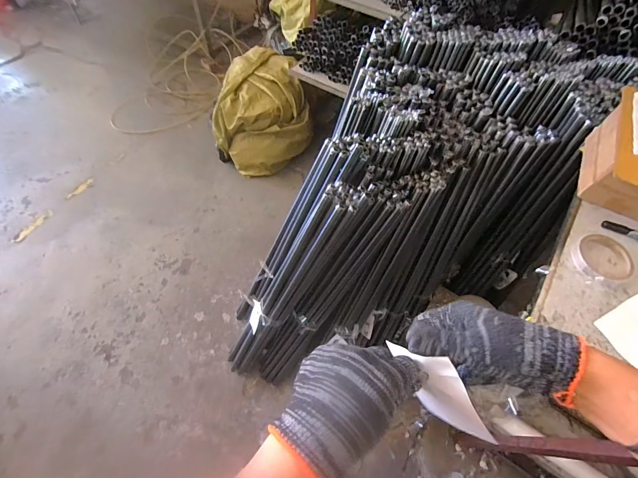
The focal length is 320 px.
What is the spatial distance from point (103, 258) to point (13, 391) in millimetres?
559

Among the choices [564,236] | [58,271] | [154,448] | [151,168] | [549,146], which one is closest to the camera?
[564,236]

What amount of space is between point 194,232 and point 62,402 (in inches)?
31.14

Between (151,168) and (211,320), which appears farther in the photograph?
(151,168)

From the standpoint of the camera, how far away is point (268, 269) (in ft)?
3.460

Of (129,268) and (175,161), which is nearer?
(129,268)

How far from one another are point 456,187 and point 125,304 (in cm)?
132.2

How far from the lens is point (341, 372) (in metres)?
0.264

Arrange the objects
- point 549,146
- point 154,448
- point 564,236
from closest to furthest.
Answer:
point 564,236, point 549,146, point 154,448

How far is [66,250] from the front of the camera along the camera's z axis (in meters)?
1.462

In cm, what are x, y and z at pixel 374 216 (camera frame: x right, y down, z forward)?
(12.7, -5.2, 73.0)

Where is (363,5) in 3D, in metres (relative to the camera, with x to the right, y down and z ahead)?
(0.153, -0.799, 1.086)

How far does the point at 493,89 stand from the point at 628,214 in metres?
0.451

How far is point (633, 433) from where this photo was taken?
23.1cm

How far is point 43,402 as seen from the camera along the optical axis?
1.123 meters

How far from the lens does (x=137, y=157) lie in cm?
174.1

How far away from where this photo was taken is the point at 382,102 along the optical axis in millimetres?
809

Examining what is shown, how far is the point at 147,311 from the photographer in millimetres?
1307

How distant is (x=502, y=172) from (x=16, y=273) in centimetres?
190.7

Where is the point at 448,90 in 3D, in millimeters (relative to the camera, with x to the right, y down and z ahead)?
(360, -412, 885)

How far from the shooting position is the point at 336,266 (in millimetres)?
852

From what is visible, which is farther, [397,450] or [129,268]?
[129,268]

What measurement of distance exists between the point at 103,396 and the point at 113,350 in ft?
0.515
